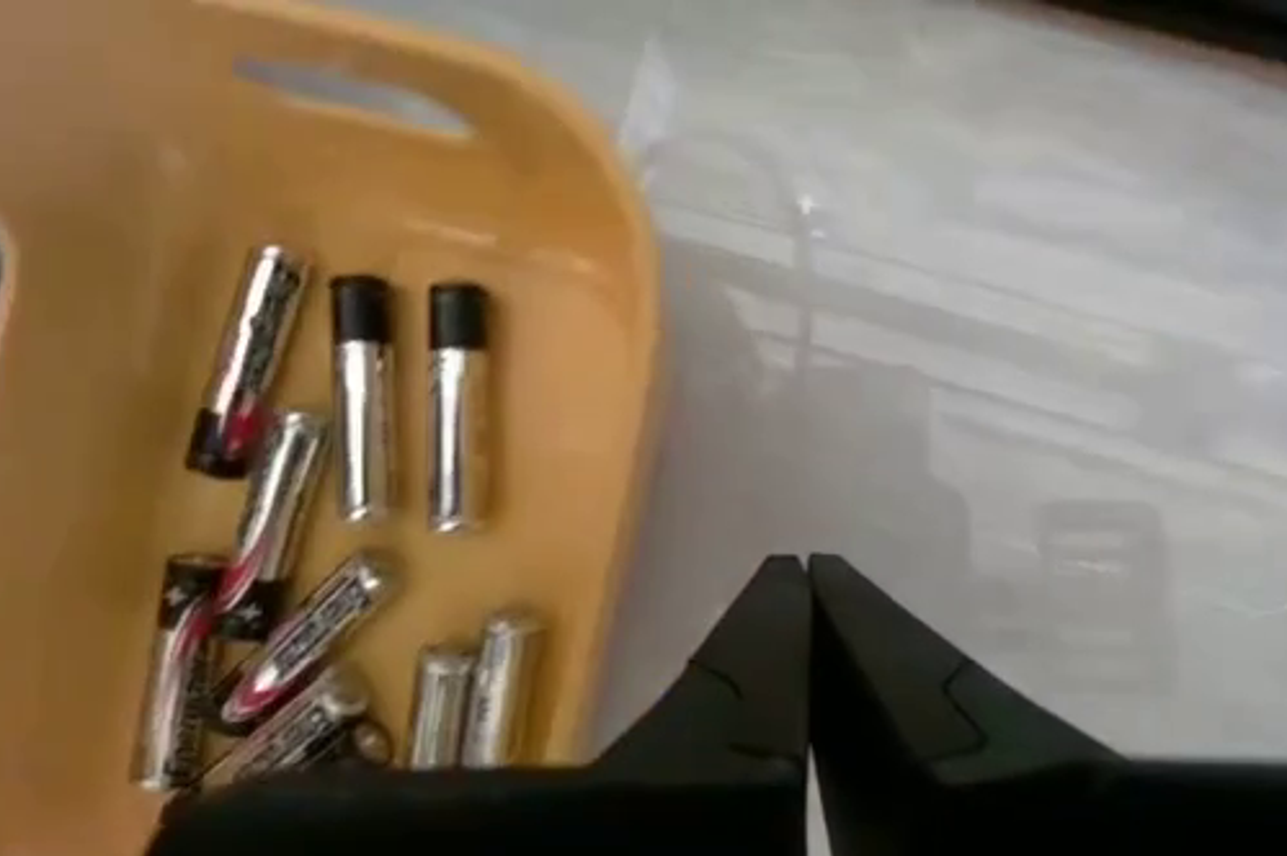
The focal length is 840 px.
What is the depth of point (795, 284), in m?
0.145
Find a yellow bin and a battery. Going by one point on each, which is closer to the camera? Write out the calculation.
Yellow bin: pixel (94, 117), depth ~ 11.9 cm
Battery: pixel (230, 416), depth ~ 14.2 cm
Compare the depths: 11.9 < 14.2
Closer: yellow bin
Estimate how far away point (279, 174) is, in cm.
13.9
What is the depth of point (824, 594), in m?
0.091
